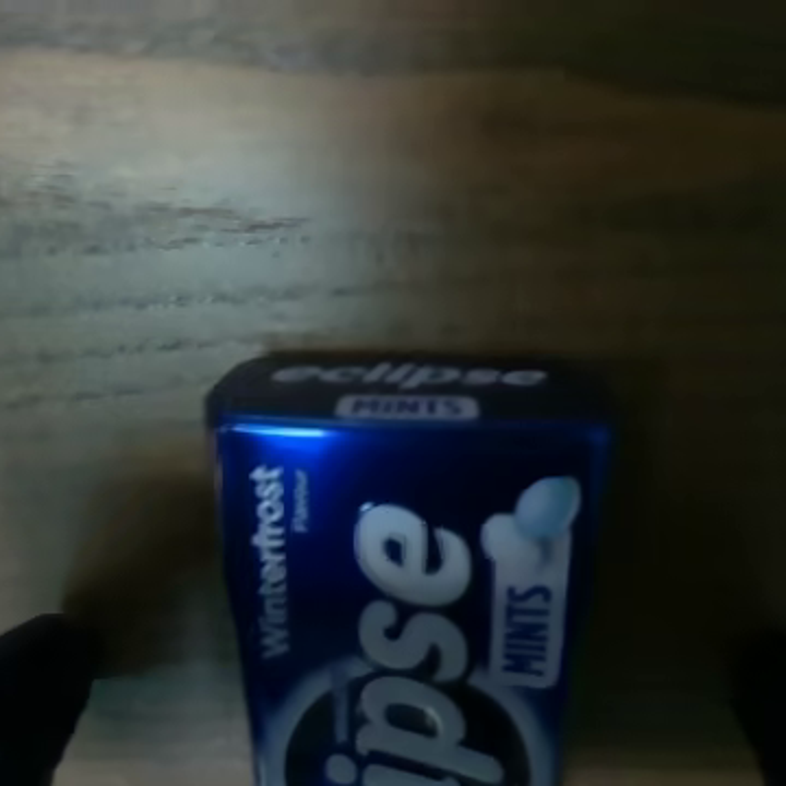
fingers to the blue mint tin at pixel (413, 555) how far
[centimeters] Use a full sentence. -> From the fingertips, the distance to the blue mint tin at pixel (413, 555) comes to 3.8 centimeters.
